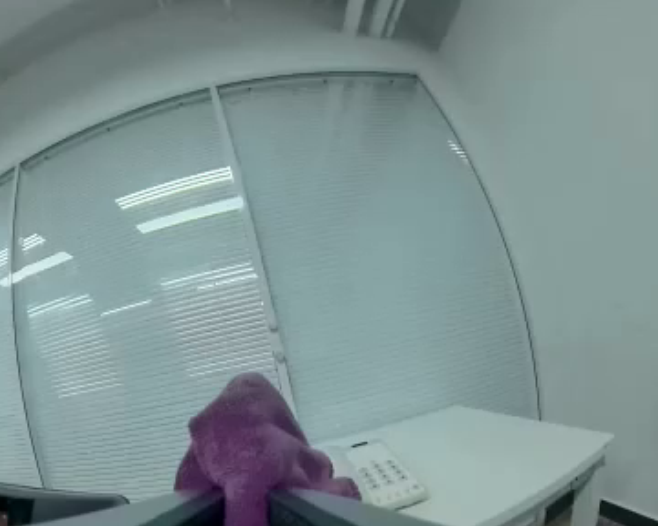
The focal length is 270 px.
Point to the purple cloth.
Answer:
(245, 448)

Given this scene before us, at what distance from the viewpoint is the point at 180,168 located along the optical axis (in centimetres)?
104.2

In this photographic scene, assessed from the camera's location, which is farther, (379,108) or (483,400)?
(379,108)

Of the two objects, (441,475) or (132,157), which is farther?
(132,157)

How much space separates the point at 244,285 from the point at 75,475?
1005mm

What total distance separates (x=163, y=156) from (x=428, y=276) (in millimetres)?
1172

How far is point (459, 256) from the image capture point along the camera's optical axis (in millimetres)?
1157

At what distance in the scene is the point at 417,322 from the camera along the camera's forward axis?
1.026m

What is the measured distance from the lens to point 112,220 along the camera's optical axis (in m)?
0.904

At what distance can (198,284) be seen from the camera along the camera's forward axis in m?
0.895

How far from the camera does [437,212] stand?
3.941 ft

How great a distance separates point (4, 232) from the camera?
0.762m

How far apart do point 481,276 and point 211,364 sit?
3.638 feet

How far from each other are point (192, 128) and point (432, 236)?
1.092m

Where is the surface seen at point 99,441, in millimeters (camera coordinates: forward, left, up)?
(603, 792, -602)

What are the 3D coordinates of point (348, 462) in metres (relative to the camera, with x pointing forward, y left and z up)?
(0.476, -0.063, -0.396)

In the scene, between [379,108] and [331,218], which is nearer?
[331,218]

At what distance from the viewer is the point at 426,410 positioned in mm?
933
